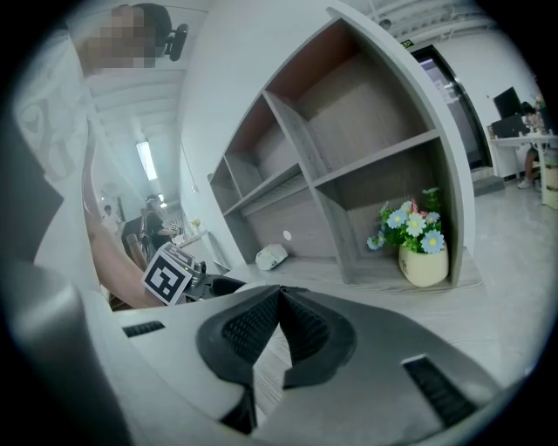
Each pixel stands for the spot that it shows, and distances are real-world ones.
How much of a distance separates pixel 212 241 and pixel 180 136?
170.9cm

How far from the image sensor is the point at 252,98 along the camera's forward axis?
1.452 feet

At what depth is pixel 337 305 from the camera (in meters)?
0.07

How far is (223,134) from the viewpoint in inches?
27.44

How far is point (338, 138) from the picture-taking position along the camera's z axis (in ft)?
1.02

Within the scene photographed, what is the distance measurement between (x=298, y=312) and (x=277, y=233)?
23.18 inches

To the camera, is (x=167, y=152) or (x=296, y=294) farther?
(x=167, y=152)

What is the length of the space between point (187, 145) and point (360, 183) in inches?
74.29

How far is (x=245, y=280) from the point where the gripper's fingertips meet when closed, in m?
0.57

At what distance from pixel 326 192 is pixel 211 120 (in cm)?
97.9

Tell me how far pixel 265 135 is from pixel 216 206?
93.9 centimetres

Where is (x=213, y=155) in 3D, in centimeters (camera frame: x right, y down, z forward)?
(-51.9, -50.0, 89.6)

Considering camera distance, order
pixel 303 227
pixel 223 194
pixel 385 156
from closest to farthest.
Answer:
pixel 385 156
pixel 303 227
pixel 223 194

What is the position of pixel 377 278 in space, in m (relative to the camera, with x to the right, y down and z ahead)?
(0.249, 0.151, 0.274)

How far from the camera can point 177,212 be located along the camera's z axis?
312.2 cm

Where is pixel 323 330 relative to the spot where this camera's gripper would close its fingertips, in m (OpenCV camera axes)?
(0.028, 0.002, -0.055)

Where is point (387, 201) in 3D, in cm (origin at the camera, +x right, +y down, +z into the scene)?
(26.6, -4.5, 26.9)

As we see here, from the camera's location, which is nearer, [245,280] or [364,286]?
[364,286]

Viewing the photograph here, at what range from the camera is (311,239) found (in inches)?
20.51

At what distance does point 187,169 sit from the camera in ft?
5.29

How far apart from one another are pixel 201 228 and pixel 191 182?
0.79 meters

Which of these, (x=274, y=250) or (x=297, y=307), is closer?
(x=297, y=307)

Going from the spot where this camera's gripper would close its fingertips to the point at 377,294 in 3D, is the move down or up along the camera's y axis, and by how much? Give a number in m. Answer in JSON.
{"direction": "down", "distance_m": 0.116}

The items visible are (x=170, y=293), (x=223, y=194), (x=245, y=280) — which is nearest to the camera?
(x=170, y=293)

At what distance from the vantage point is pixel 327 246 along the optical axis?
47.9 cm

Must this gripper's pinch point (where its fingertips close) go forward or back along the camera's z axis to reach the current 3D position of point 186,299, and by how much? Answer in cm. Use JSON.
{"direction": "forward", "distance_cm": 3.8}

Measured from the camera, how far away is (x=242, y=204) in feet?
1.97
